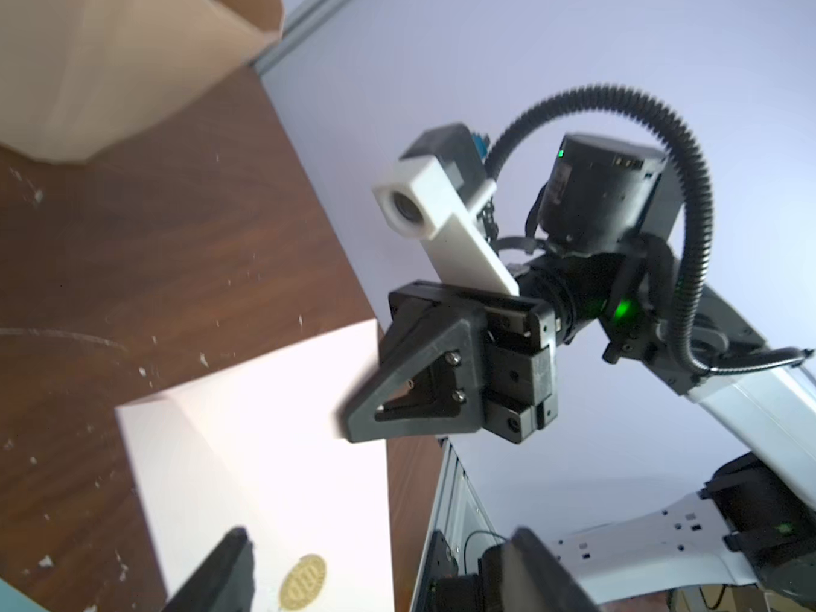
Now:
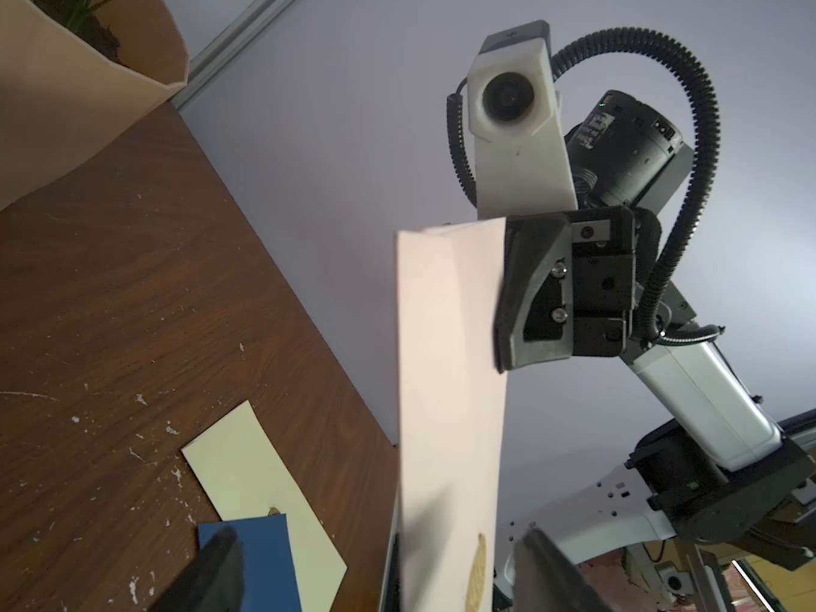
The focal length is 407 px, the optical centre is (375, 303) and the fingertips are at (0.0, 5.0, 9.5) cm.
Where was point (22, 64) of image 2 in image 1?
[125, 3]
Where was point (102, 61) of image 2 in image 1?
[203, 2]
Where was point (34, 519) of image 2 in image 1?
[97, 464]
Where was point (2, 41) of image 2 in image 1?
out of view
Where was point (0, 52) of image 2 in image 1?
out of view
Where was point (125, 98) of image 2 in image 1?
[220, 46]
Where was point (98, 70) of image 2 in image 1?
[197, 12]
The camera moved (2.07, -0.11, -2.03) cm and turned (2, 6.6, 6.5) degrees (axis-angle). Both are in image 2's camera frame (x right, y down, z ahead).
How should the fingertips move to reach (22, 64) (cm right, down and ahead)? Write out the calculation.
In image 1: (125, 3)
Lens distortion: small
Corrected for the turn = (125, 3) rotated by (-2, -6.6, -6.5) degrees = (28, 34)
Disparity in y = 34 - 64 = -30 px
Pixels from centre = 34 - 303 = -269 px
Depth = (focal length × move down - pixels from centre × move ahead) / disparity = (407 × (-0.11) - (-269) × (-2.03)) / (-30) = (-44.77 - 546.07) / (-30) = -590.84 / (-30) = 19.7 cm
Right of the camera ≈ -17.1 cm
Down from the camera ≈ -10.9 cm
Offset = (right, down, depth) - fingertips = (-17.1, -10.9, 19.7) - (0.0, 5.0, 9.5) = (-17.1, -15.9, 10.2) cm
If I closed now, would that point be between the fingertips? no
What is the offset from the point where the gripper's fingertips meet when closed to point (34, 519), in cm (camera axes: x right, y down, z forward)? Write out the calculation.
In image 1: (97, 464)
Lens distortion: small, but non-square pixels can throw off triangulation
Estimated depth ≈ 24.5 cm
Right of the camera ≈ -20.6 cm
Down from the camera ≈ 12.1 cm
Offset = (right, down, depth) - fingertips = (-20.6, 12.1, 24.5) - (0.0, 5.0, 9.5) = (-20.6, 7.1, 15.0) cm
If I closed now, would that point be between the fingertips? no
